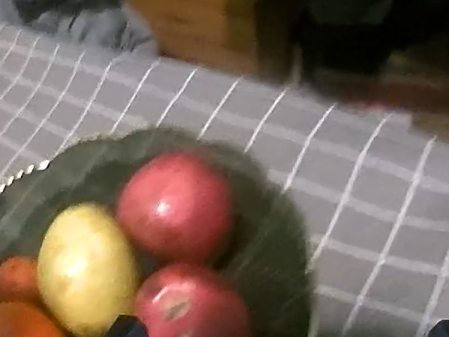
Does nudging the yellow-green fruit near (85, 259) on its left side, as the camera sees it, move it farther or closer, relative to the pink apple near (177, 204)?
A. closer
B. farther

A

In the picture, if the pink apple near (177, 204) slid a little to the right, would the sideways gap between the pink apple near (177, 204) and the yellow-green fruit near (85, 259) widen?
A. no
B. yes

B

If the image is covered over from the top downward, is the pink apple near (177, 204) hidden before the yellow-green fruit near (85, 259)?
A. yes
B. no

A

